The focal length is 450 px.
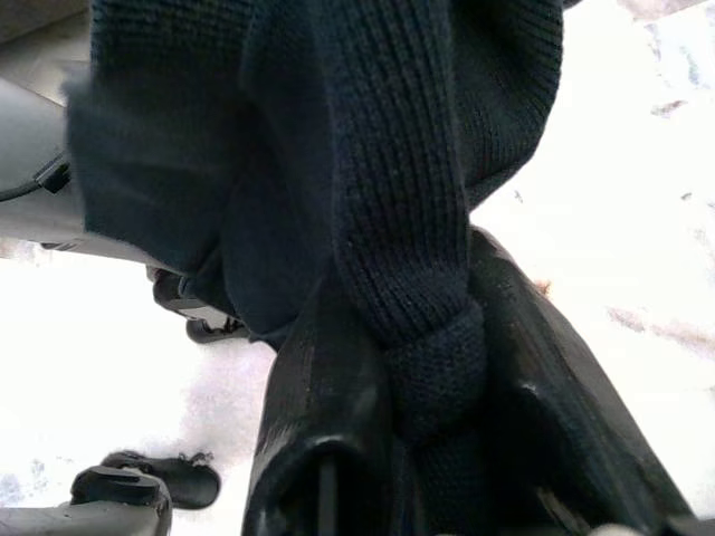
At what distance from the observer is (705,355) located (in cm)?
84.8

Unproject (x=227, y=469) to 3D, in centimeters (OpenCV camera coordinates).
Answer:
(-20.5, 32.7, 70.9)

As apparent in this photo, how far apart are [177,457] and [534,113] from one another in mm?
785

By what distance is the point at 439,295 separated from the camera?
0.203 feet

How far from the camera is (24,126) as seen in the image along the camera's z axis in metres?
0.227

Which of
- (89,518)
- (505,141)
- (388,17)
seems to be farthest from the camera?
(89,518)

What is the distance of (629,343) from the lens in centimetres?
84.2

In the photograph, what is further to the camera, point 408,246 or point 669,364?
point 669,364

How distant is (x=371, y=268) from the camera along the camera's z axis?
0.203 feet

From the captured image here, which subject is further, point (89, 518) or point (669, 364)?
point (669, 364)

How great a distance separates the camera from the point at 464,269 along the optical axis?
0.210 feet

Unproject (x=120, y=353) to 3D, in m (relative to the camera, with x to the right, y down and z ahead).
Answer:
(-0.399, 0.153, 0.757)

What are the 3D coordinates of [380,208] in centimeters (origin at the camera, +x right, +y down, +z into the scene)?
(0.3, -0.7, 5.9)

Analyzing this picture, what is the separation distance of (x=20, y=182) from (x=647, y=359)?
3.156 ft

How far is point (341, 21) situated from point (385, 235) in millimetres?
27

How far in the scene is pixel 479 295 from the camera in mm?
68

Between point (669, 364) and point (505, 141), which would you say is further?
point (669, 364)

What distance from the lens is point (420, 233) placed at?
2.39 inches

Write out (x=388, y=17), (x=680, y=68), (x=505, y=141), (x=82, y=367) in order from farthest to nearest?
(x=680, y=68) > (x=82, y=367) > (x=505, y=141) > (x=388, y=17)

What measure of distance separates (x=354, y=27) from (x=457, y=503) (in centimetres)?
6.7

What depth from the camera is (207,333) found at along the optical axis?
748 mm

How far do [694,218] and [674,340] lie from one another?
26.5 cm
